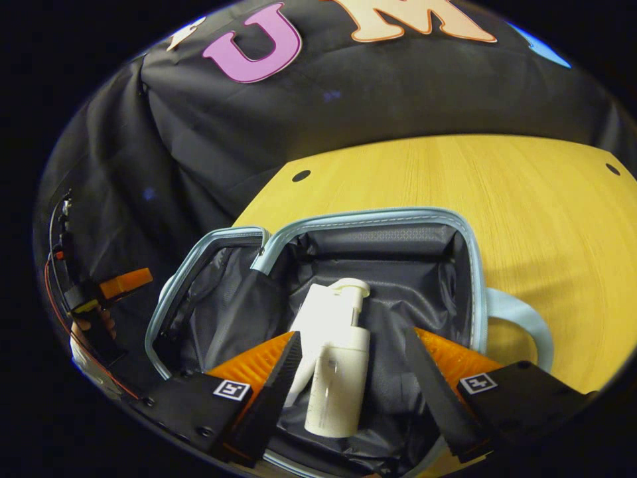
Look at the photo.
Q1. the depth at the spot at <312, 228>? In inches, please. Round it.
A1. 10 inches.

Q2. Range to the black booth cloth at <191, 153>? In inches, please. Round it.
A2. 26 inches.

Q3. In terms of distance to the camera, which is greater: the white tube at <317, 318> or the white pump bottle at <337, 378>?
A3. The white tube.

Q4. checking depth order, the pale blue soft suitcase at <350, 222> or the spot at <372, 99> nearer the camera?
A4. The pale blue soft suitcase at <350, 222>.

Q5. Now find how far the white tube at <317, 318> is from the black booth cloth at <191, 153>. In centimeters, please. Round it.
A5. 85 centimeters.

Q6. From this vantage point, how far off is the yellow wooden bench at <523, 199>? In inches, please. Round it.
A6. 8 inches.

